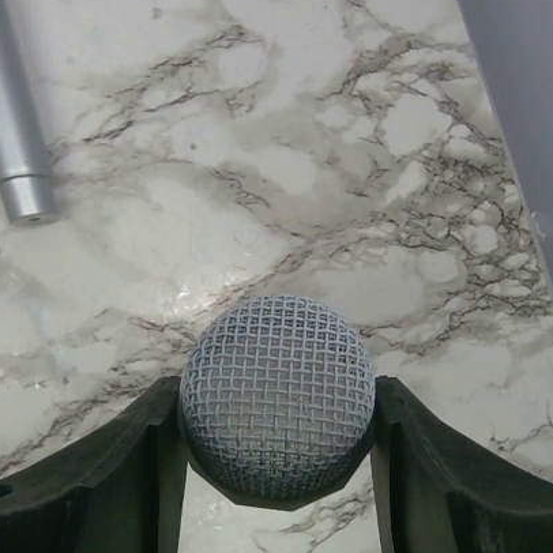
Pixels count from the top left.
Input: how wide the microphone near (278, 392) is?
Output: about 4.4 centimeters
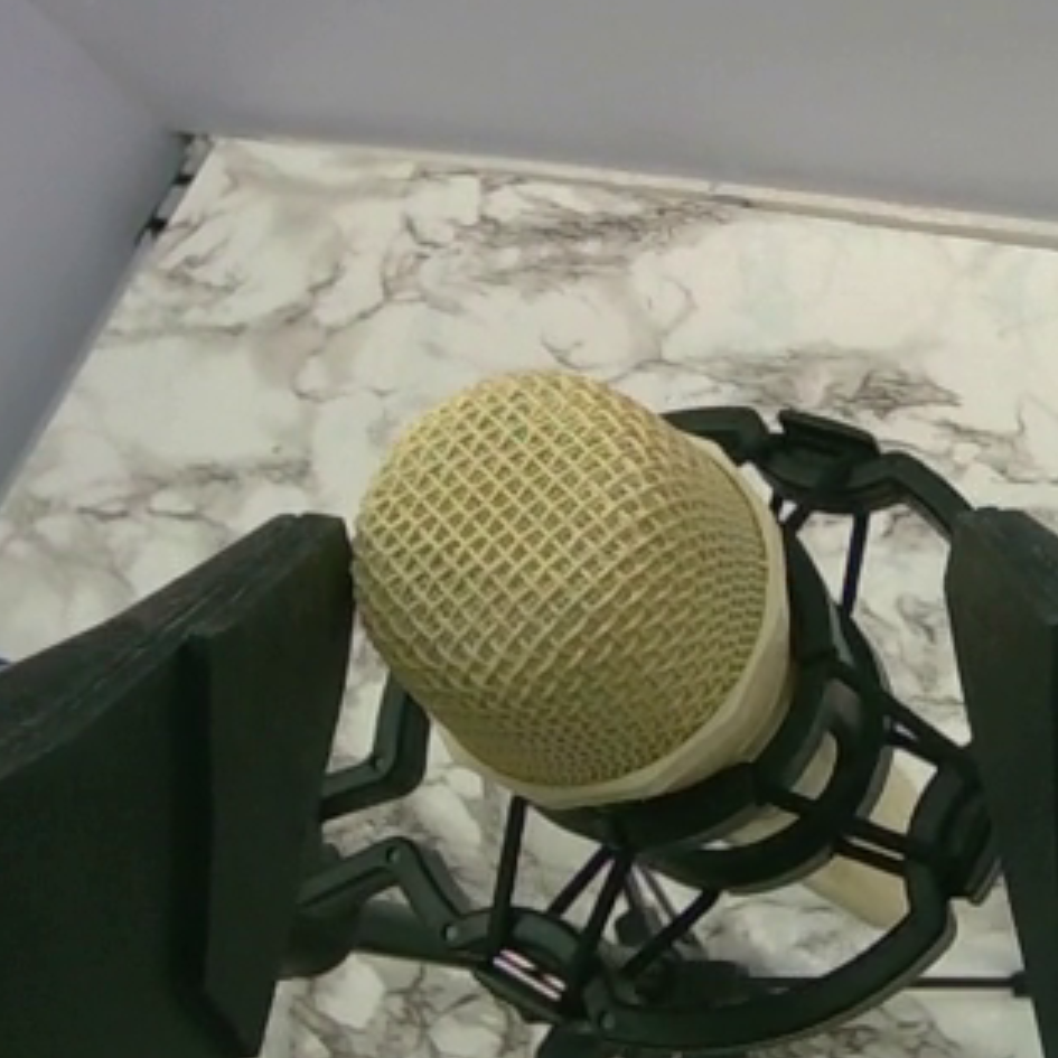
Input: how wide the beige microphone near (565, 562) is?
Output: about 4.8 centimeters
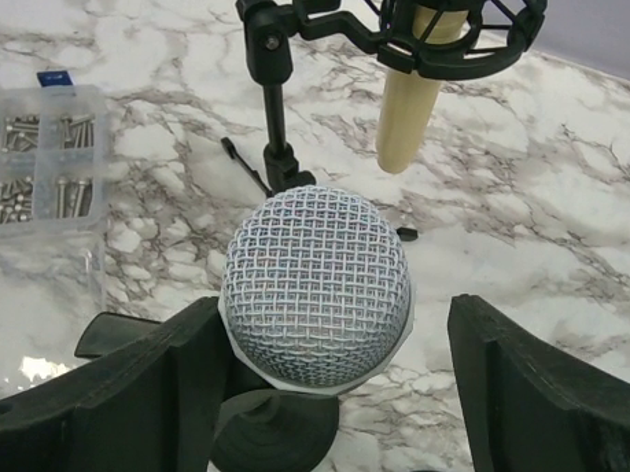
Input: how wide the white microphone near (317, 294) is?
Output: about 4.4 centimeters
